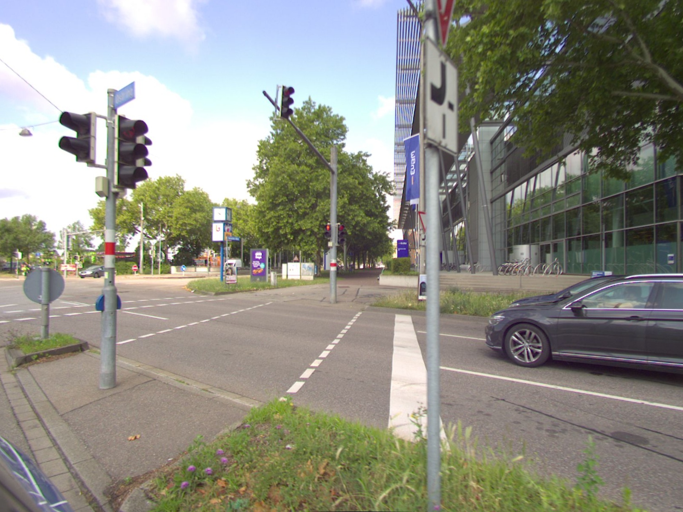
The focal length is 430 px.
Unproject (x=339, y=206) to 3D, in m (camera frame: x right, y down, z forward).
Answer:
(-0.13, -4.20, 37.21)

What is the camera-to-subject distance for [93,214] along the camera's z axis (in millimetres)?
72619

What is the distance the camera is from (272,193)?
1589 inches

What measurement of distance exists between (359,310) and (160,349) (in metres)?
8.52

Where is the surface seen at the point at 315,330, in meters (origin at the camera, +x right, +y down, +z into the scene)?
(-0.65, 1.82, 10.85)

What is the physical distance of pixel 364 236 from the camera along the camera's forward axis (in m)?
15.9

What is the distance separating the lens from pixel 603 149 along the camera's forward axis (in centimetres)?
1336

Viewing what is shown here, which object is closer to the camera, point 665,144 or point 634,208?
point 665,144

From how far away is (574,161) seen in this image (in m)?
31.3

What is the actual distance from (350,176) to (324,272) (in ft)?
27.7

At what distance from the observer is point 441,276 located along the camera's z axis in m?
25.8

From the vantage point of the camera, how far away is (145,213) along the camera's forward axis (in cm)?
7165

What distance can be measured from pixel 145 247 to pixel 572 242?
65.2m

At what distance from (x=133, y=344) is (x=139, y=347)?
396 millimetres

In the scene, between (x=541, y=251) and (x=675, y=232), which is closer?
(x=541, y=251)

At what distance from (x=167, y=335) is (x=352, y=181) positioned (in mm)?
30341

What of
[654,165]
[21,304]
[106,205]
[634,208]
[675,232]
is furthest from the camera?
[106,205]

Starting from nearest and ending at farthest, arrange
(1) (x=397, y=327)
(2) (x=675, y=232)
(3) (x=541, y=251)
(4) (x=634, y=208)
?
(1) (x=397, y=327), (4) (x=634, y=208), (3) (x=541, y=251), (2) (x=675, y=232)

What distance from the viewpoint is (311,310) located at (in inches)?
632

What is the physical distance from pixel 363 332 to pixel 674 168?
12.1m

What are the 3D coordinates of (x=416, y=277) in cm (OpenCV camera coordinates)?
(479, 134, 2671)

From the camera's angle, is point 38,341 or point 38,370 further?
point 38,341

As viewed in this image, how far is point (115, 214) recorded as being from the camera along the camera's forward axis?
68.1m
